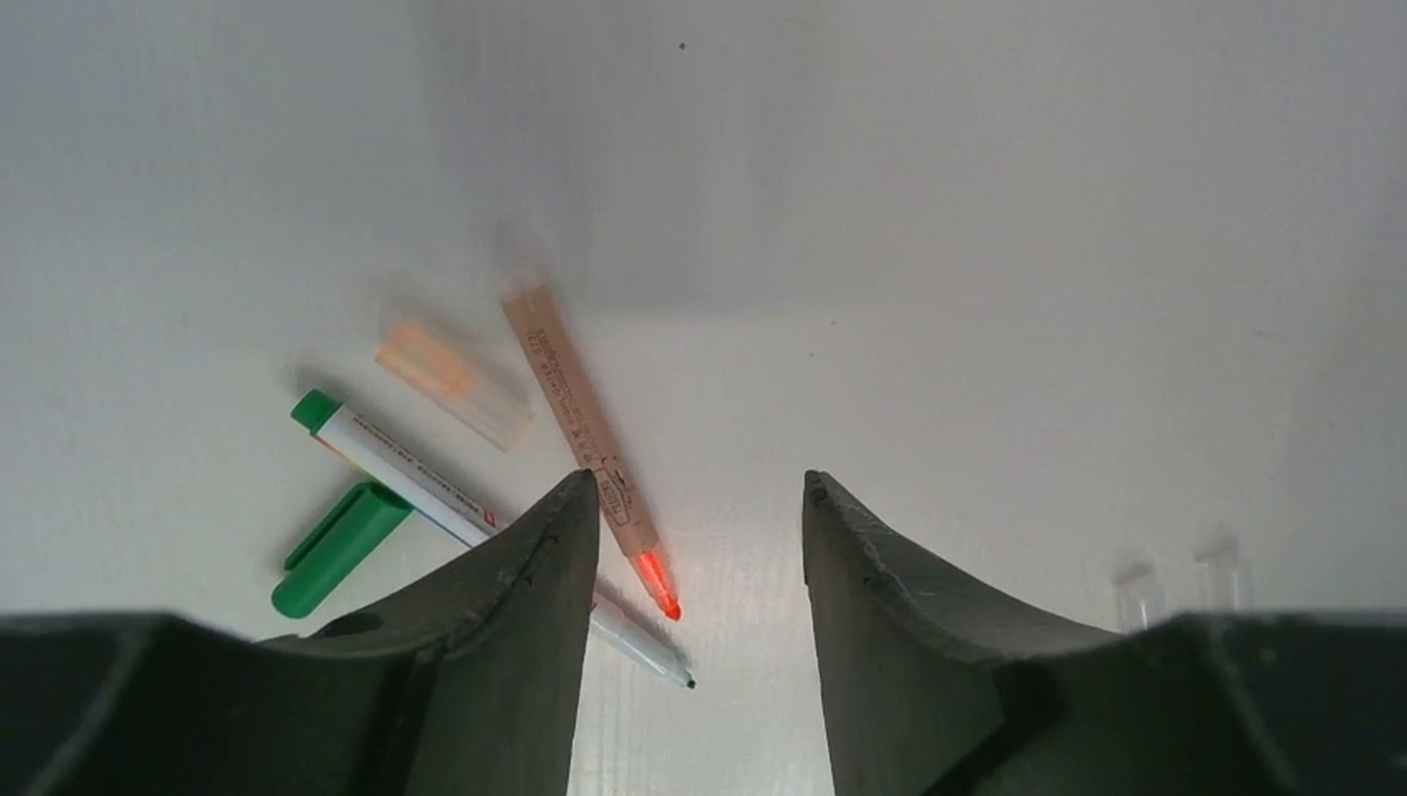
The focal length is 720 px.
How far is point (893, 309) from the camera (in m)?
0.194
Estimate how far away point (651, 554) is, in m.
0.197
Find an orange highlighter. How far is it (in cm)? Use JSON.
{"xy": [525, 294], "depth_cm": 17.5}
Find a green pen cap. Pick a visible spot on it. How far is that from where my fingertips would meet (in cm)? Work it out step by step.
Where the fingertips would meet: at (699, 486), depth ≈ 14.9 cm
Green pen cap: at (369, 513), depth ≈ 17.9 cm
Forward = object depth − fingertip depth = 17.9 − 14.9 = 3.0 cm
Right of the fingertips ≈ -8.4 cm
Down from the fingertips ≈ 1.0 cm
Distance = √(forward² + right² + down²) = √(3.0² + (-8.4)² + 1.0²) = 9.0 cm
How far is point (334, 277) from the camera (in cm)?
16.9
